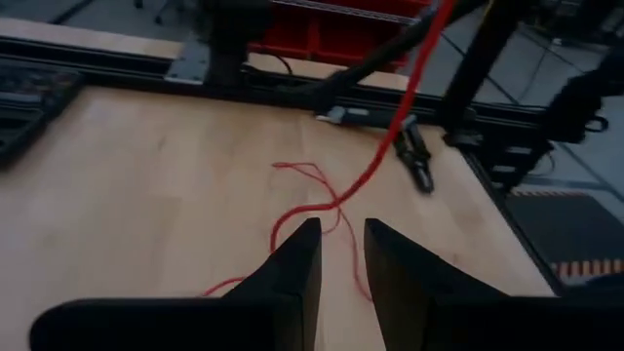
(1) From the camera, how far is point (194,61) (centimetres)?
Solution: 47.9
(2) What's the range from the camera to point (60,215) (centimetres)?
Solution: 28.2
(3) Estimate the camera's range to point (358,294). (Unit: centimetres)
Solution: 28.1
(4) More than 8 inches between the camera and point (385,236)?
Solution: No.
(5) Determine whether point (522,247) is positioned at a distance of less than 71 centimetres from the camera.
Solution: Yes.
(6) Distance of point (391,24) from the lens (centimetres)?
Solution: 179.3
